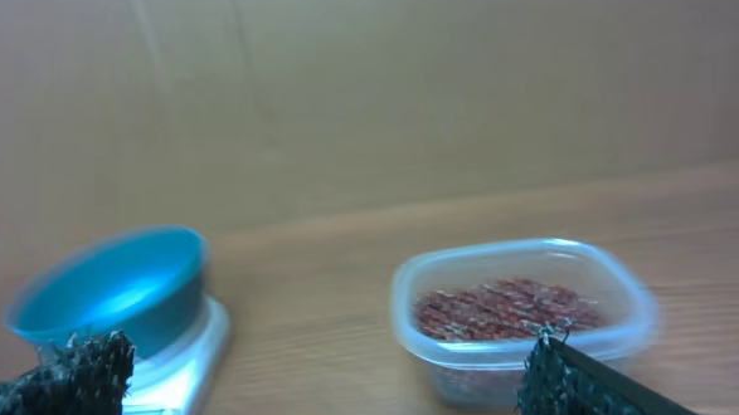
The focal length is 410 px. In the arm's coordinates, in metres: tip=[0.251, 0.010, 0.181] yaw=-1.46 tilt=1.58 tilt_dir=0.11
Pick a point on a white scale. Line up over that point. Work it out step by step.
White scale: at (169, 380)
Going straight down, the gripper lands: below the picture
Gap right in the picture: about -0.176 m
Gap up in the picture: about 0.181 m
Picture right, in the arm's axes = (cos(yaw), sin(yaw)) = (cos(-1.46), sin(-1.46)) = (0.111, -0.994)
Picture up, in the arm's axes = (-sin(yaw), cos(yaw)) = (0.994, 0.111)
Move = gap right * picture right + gap up * picture up = -0.176 * (0.111, -0.994) + 0.181 * (0.994, 0.111) = (0.160, 0.195) m
Target = tip + move = (0.251, 0.010) + (0.160, 0.195) = (0.411, 0.205) m
Length of the move = sqrt(0.160^2 + 0.195^2) = 0.252 m
Lined up before moving (within 0.02 m)? 0.252 >= 0.02, so no
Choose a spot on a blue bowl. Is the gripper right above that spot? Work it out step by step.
Blue bowl: at (125, 286)
Going straight down, the gripper lands: below the picture
Gap right in the picture: about -0.261 m
Gap up in the picture: about 0.297 m
Picture right, in the arm's axes = (cos(yaw), sin(yaw)) = (cos(-1.46), sin(-1.46)) = (0.111, -0.994)
Picture up, in the arm's axes = (-sin(yaw), cos(yaw)) = (0.994, 0.111)
Move = gap right * picture right + gap up * picture up = -0.261 * (0.111, -0.994) + 0.297 * (0.994, 0.111) = (0.266, 0.292) m
Target = tip + move = (0.251, 0.010) + (0.266, 0.292) = (0.517, 0.302) m
Length of the move = sqrt(0.266^2 + 0.292^2) = 0.395 m
Lined up (within 0.02 m)? 0.395 >= 0.02, so no
